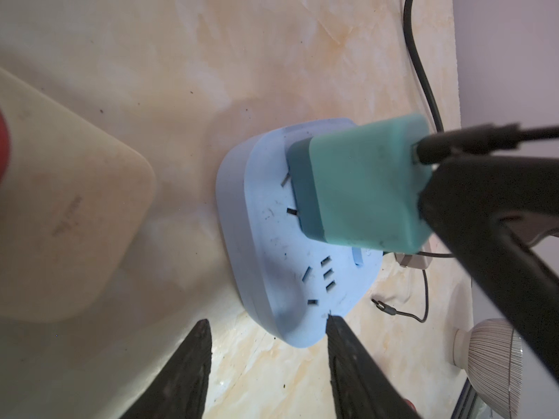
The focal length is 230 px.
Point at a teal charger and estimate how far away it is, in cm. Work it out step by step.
Position in the image: (358, 178)
Opposite edges: (355, 127), (376, 249)
Span in pixels = √((376 - 355)² + (249 - 127)²) = 124 px
Physical span ≈ 3.8 cm
Depth = focal length · physical span / span in pixels = 230 · 3.8 / 124 = 7.0 cm
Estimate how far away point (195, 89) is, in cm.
10.9
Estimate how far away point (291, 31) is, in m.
0.148
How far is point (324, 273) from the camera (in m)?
0.120
